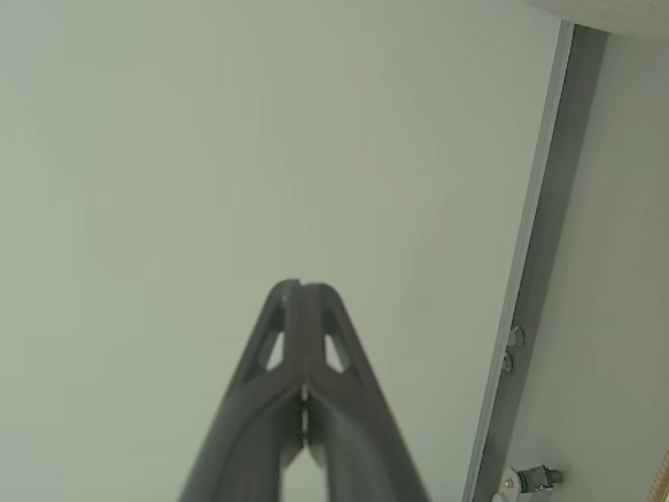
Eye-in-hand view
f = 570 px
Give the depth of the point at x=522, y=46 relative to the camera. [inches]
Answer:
Around 28.8 inches.
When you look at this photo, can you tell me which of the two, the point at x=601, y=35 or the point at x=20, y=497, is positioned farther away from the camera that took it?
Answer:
The point at x=20, y=497 is farther.
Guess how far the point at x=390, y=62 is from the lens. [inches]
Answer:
It's roughly 28.2 inches from the lens.
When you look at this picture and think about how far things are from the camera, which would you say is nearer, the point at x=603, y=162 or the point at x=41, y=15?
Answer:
The closer one is the point at x=41, y=15.
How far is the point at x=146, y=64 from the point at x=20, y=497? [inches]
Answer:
Around 30.8 inches.
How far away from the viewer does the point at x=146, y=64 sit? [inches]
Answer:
About 26.6 inches.
